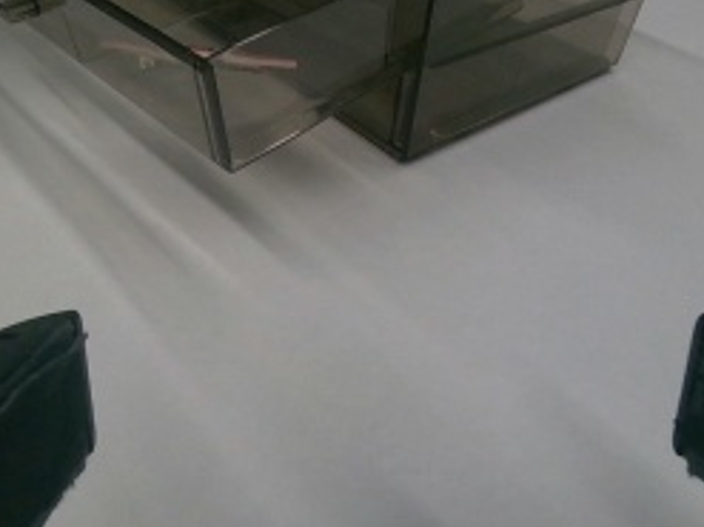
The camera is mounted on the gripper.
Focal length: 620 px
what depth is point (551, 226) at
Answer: Approximately 20.3cm
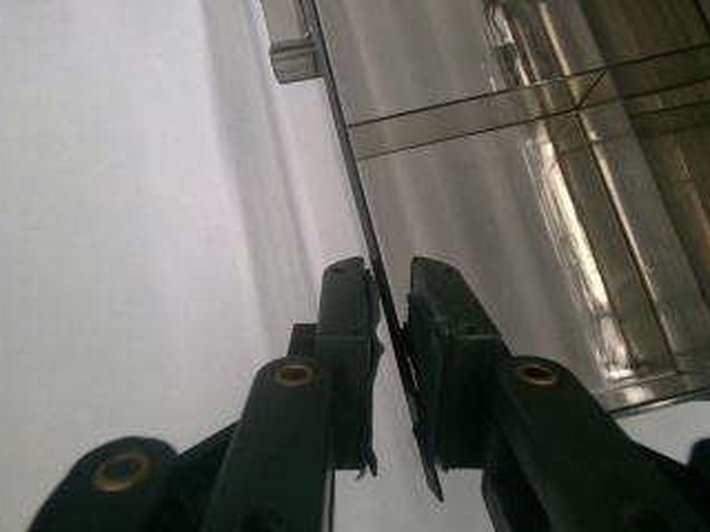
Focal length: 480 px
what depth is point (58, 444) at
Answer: Approximately 13.2cm
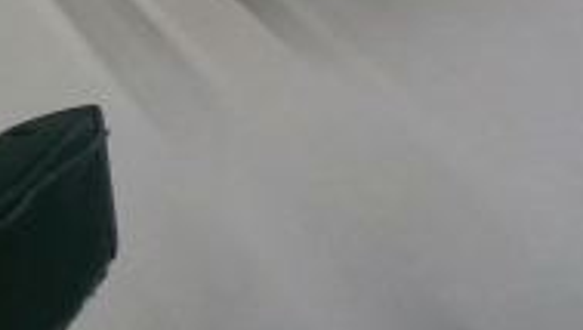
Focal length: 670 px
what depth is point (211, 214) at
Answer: Approximately 14.9cm
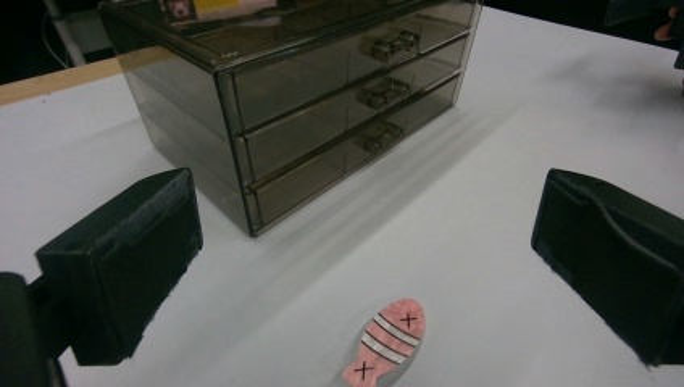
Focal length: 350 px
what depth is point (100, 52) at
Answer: Approximately 141.1cm
